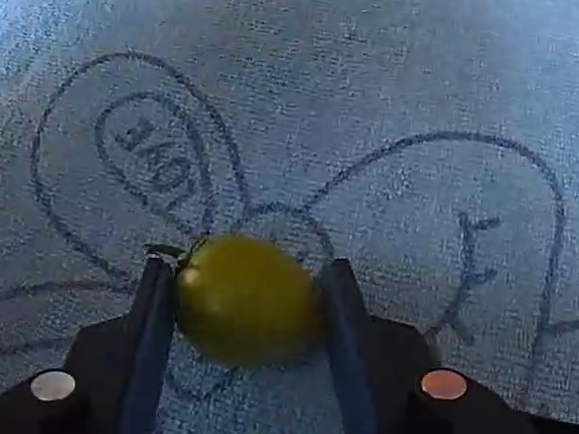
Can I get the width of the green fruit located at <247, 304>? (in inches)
1.1 in
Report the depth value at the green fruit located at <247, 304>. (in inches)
4.3 in
